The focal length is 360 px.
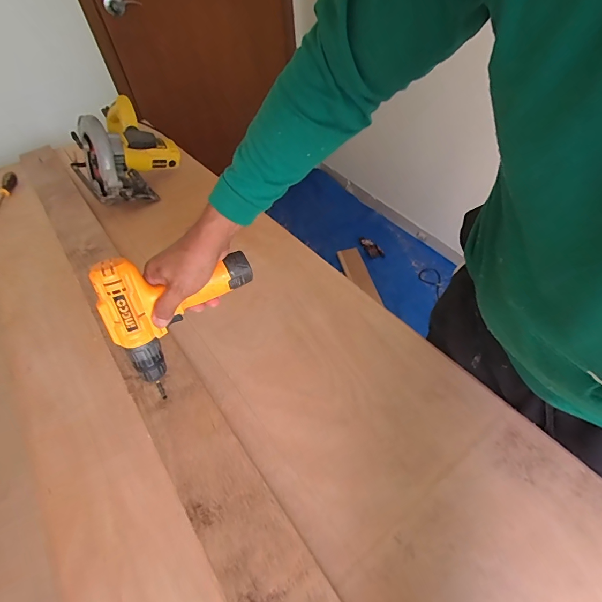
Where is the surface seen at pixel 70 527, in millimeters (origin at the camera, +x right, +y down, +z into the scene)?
(-298, 294, 468)

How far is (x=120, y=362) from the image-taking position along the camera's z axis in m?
0.611

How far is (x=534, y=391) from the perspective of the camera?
46.2cm

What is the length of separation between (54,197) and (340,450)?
0.996 metres

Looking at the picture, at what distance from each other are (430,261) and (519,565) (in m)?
1.438

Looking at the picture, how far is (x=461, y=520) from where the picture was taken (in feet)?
1.442

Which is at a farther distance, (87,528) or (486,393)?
(486,393)

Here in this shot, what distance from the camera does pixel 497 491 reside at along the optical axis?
1.515 feet

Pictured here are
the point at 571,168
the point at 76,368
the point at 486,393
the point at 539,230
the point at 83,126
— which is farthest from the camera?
the point at 83,126

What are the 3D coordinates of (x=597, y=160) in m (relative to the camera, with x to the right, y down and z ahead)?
(0.158, -0.075, 0.192)

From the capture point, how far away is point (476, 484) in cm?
46.8

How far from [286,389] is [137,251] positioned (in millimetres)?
542

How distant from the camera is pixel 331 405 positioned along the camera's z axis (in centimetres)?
55.7

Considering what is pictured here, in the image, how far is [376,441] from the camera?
515 mm

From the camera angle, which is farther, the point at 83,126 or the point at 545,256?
the point at 83,126

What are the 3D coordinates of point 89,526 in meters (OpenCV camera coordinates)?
(-0.273, 0.291, 0.467)

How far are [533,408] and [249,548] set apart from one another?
1.343 ft

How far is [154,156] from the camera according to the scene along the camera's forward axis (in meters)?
0.974

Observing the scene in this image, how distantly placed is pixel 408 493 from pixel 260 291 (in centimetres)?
44.2

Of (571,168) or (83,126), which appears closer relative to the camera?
(571,168)

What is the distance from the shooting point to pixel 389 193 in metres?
1.689

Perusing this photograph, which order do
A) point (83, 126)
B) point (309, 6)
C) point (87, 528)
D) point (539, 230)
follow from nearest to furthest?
1. point (539, 230)
2. point (87, 528)
3. point (83, 126)
4. point (309, 6)

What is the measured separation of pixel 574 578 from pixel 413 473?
0.190 m
